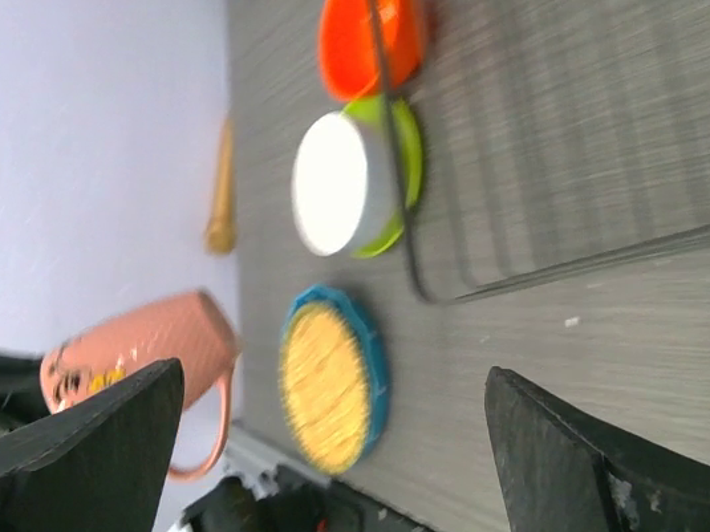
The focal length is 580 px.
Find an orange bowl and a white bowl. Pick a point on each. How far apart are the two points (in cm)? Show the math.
Orange bowl: at (348, 56), depth ≈ 50.5 cm
White bowl: at (344, 189), depth ≈ 47.3 cm
Offset in the image plane ≈ 12.4 cm
Depth offset = 50.5 − 47.3 = 3.2 cm
Distance = √(offset in the image plane² + depth offset²) = √(12.4² + 3.2²) = 12.8 cm
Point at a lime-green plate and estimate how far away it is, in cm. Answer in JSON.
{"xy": [364, 109], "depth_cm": 49.4}
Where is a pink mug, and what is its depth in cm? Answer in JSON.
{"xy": [175, 328], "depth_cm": 34.1}
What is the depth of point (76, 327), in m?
0.825
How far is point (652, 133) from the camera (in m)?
0.322
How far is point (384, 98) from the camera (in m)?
0.475
